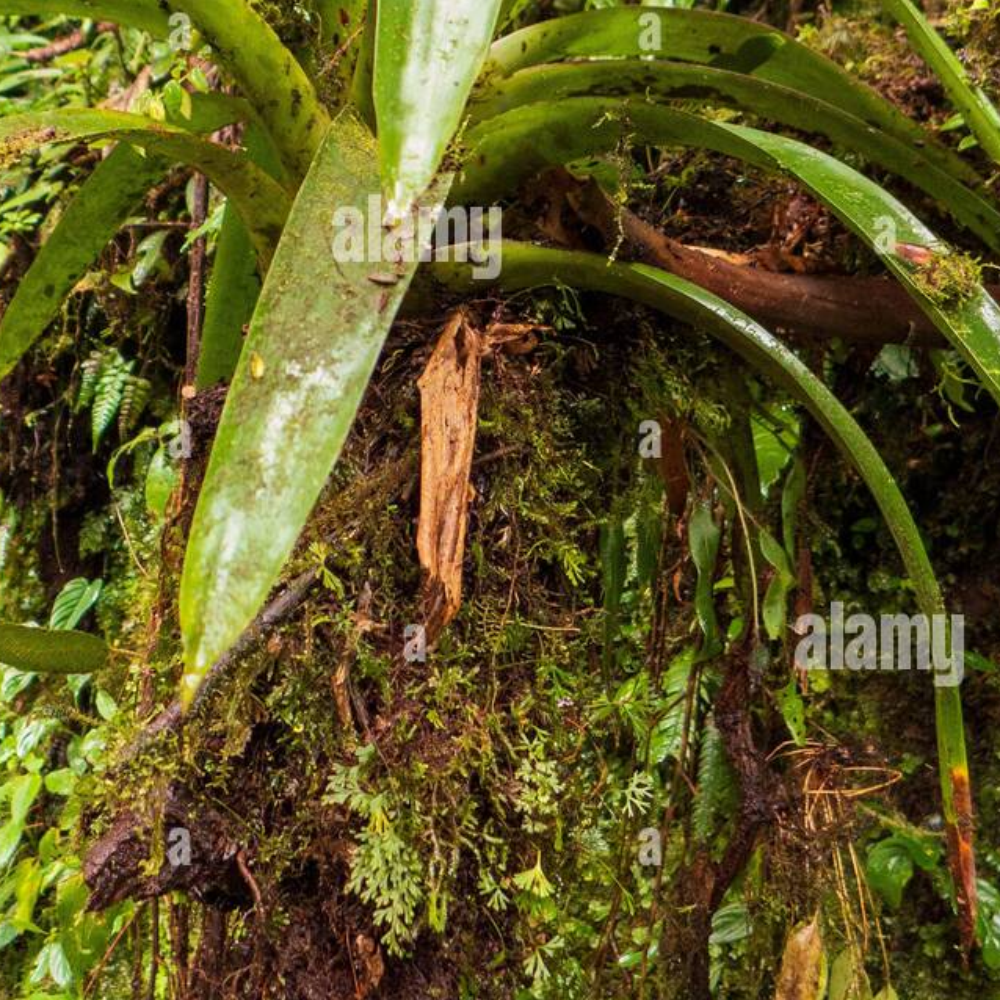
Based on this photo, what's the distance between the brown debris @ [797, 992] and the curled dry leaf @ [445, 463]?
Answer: 32.2 cm.
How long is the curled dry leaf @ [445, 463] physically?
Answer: 13.7 cm.
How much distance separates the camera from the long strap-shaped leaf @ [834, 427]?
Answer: 64.3 cm.
